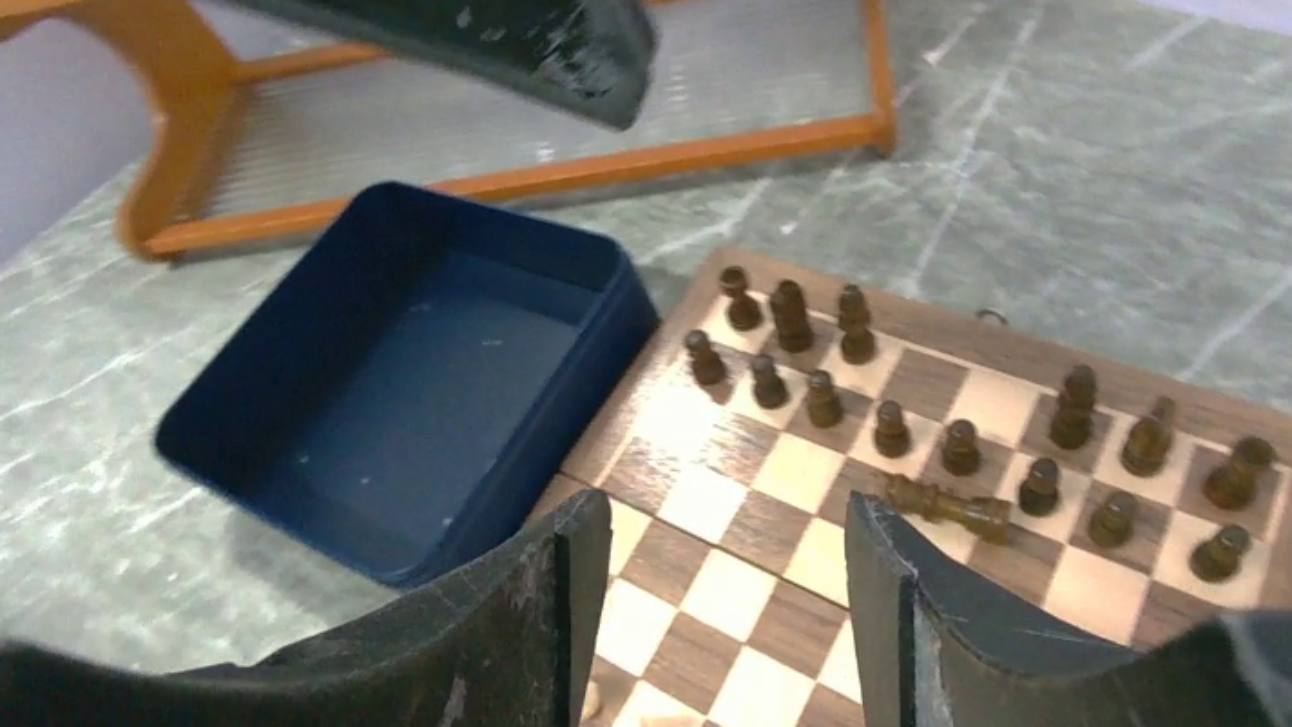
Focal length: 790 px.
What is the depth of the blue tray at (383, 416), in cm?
40.2
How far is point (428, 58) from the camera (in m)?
0.123
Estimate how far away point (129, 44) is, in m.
0.508
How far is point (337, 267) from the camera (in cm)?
43.1
